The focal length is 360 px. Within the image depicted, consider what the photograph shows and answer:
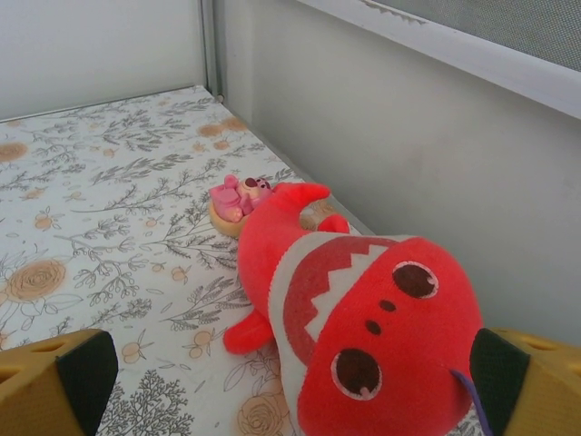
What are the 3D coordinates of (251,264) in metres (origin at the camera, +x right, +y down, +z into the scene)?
(-0.027, 0.032, 0.245)

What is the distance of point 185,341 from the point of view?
25.0 cm

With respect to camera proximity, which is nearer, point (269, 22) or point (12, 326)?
point (12, 326)

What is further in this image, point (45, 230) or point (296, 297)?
point (45, 230)

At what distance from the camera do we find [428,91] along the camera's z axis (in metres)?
0.370

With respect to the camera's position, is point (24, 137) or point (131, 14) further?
point (131, 14)

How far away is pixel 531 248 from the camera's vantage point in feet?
1.107

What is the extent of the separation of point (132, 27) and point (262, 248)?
1.501 ft

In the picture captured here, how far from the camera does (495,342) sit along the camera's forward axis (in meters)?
0.085

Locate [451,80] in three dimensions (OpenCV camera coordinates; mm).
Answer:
(155, -133, 344)

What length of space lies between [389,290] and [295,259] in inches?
2.32

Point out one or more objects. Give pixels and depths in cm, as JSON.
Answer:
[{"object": "red shark plush", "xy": [363, 310], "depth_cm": 17.8}, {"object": "wooden disc", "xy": [223, 224], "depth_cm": 32.1}]

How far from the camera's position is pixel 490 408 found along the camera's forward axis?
0.285 ft

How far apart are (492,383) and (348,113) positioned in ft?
1.430

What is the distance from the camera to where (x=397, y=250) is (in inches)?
8.02

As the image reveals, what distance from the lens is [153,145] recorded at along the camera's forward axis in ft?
1.393

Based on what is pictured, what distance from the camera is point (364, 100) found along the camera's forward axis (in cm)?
44.9

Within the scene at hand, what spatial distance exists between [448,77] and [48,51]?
506 millimetres
